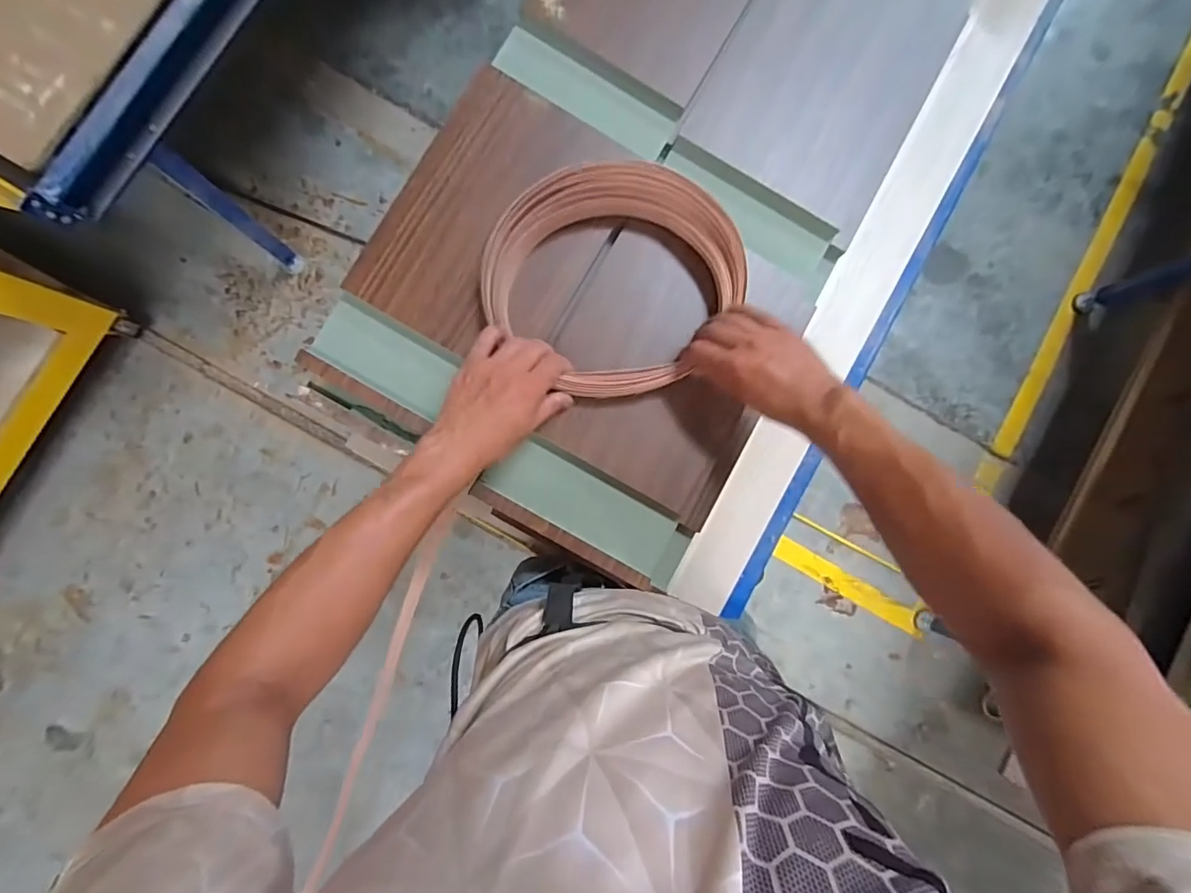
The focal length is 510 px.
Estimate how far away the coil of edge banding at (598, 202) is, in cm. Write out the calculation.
Edge pixels: (479, 279), (748, 279)
Real size ≈ 28.1 cm
Apparent size = 748 - 479 = 269 px
Distance = focal length * real size / apparent size = 510 * 28.1 / 269 = 53.3 cm
